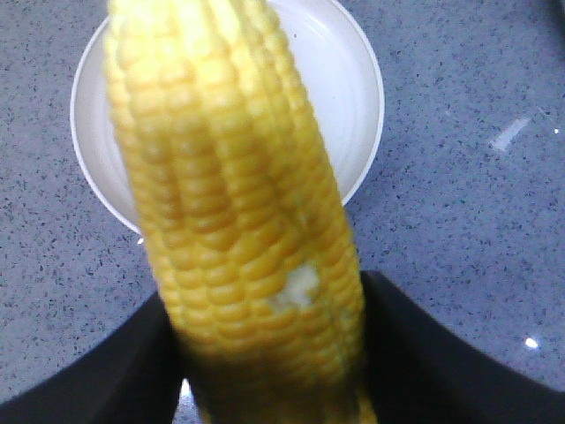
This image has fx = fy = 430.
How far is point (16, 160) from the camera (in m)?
0.293
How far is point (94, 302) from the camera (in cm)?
27.3
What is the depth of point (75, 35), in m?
0.311
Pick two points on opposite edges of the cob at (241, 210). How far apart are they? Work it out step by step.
Actual size ≈ 4.1 cm
Edge pixels: (144, 238), (335, 185)
Size in pixels = √((335 - 144)² + (238 - 185)²) = 198 px
